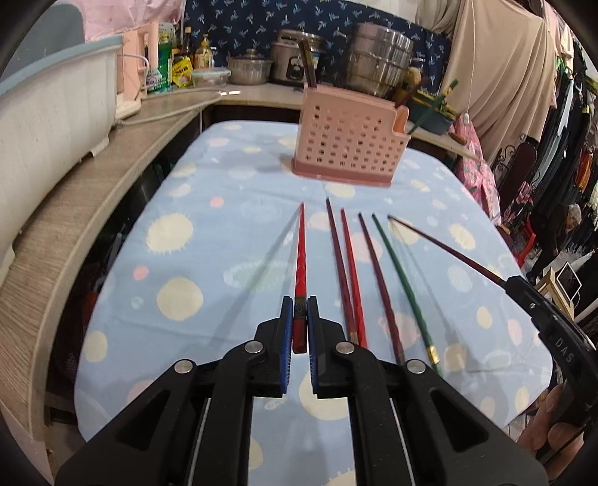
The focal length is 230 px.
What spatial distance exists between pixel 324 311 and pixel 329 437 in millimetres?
120

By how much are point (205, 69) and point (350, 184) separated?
0.80m

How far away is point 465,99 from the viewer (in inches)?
33.89

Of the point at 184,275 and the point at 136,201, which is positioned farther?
the point at 136,201

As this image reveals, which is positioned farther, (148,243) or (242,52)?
(242,52)

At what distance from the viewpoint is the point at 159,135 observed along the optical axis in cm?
29.1

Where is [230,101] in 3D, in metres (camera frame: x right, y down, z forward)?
(-0.202, -0.414, 0.564)

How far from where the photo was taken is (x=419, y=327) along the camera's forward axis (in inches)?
8.31

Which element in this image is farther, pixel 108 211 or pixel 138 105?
pixel 138 105

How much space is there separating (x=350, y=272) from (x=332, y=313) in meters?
0.06

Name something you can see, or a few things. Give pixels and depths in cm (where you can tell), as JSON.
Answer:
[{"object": "white tub", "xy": [49, 123]}, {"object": "wooden counter", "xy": [75, 209]}, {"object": "pink perforated utensil basket", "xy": [348, 150], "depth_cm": 33.7}, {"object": "bright red chopstick", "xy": [300, 258]}]

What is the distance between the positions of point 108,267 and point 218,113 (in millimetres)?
551

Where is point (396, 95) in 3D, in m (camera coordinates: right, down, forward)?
(0.432, -0.652, 0.805)

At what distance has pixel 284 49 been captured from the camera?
0.68m

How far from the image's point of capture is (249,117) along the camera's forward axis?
62.9cm

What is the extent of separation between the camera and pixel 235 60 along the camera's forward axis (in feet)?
2.13

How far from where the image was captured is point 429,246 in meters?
0.30

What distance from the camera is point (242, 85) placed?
2.367 ft
